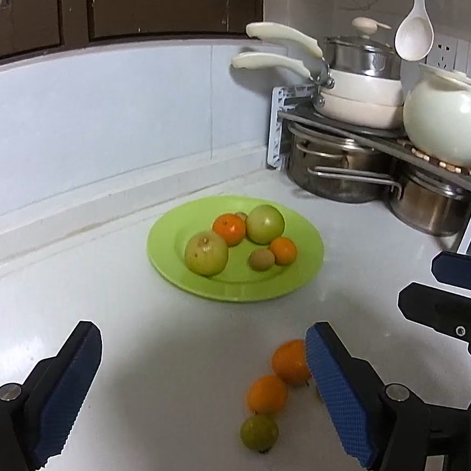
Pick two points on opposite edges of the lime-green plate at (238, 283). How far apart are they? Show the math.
Physical size ≈ 21.6 cm
Opposite edges: (147, 248), (323, 248)
Size in the image = 323 − 147 = 176 px
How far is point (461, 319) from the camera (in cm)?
10.1
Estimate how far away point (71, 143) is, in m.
0.40
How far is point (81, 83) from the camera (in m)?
0.37
